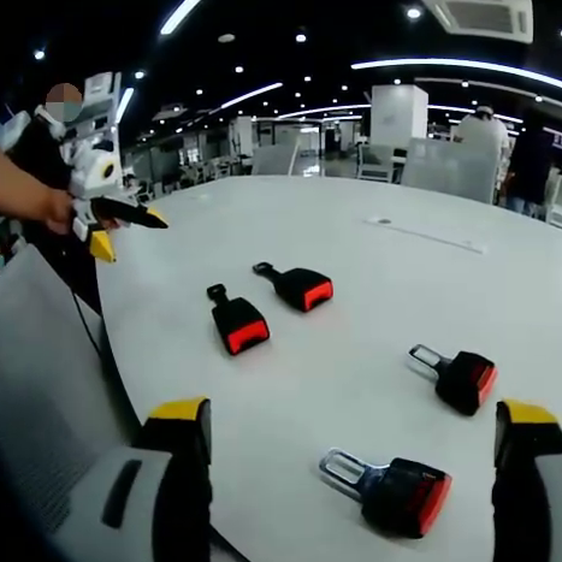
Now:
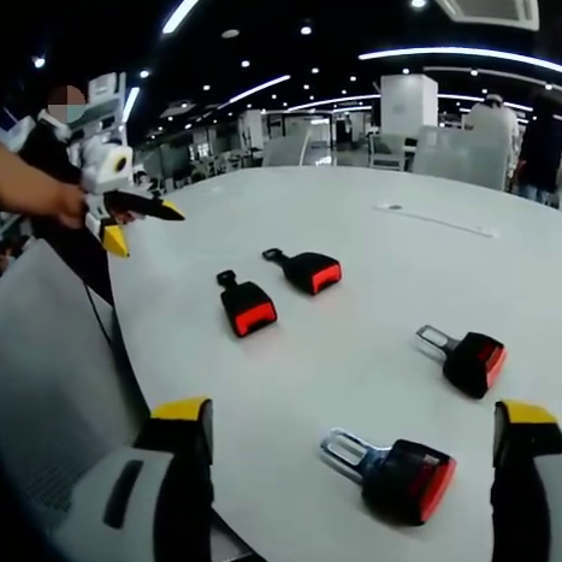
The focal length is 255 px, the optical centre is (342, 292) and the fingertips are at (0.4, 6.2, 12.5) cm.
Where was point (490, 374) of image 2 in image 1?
[482, 392]
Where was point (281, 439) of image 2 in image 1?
[278, 458]
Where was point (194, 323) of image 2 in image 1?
[184, 337]
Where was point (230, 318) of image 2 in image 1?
[222, 335]
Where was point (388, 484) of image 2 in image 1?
[386, 501]
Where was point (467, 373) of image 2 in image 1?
[459, 391]
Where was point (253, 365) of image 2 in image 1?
[246, 382]
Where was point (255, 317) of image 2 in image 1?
[248, 335]
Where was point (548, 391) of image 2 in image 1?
[543, 398]
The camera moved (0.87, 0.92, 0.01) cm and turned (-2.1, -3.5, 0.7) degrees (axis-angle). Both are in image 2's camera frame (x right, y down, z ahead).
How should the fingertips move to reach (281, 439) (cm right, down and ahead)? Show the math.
Match in image 1: (278, 458)
Lens distortion: too large to triangulate
Depth: about 16.1 cm
Right of the camera: about -4.5 cm
Down from the camera: about 10.8 cm
Offset = (right, down, depth) - fingertips = (-4.5, 10.8, 16.1) - (0.4, 6.2, 12.5) = (-4.9, 4.6, 3.6) cm
Between the fingers? no
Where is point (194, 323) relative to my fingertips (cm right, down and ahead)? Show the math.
Match in image 1: (184, 337)
Lens distortion: too large to triangulate
Depth: about 27.0 cm
Right of the camera: about -17.9 cm
Down from the camera: about 3.7 cm
Offset = (right, down, depth) - fingertips = (-17.9, 3.7, 27.0) - (0.4, 6.2, 12.5) = (-18.3, -2.5, 14.5) cm
Between the fingers? no
